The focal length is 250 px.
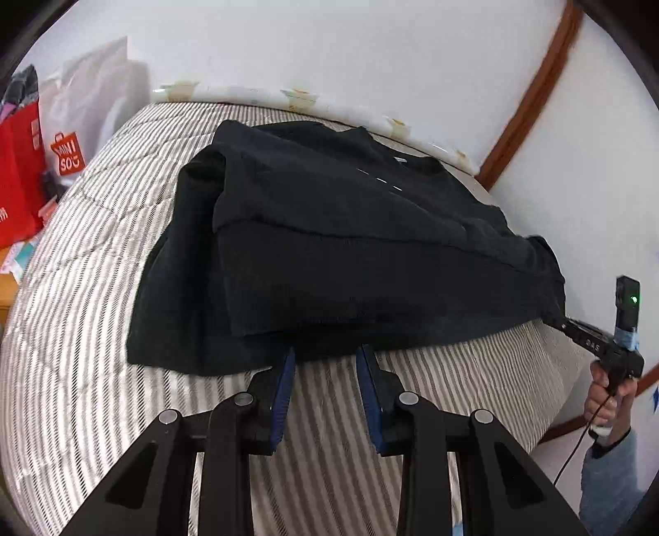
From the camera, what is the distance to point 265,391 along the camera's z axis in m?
0.08

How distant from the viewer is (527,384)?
0.20 meters

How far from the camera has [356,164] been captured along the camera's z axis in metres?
0.33

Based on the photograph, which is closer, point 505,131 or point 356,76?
point 356,76

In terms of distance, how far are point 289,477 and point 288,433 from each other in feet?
0.08

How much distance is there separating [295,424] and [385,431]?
71 mm

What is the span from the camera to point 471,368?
0.18 meters

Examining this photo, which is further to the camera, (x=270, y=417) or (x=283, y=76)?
(x=283, y=76)

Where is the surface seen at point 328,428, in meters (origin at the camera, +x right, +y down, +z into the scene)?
(0.002, 0.079, 0.126)

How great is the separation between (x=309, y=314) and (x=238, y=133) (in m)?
0.23

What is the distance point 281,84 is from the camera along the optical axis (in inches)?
16.01

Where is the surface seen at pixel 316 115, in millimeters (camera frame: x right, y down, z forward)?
(-17, -360, 453)

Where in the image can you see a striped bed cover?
[103,288]

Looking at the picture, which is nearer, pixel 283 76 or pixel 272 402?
pixel 272 402

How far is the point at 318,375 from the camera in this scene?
0.14m

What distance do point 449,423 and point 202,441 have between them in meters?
0.08

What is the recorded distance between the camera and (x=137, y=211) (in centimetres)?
17.3

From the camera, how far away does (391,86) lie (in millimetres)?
457
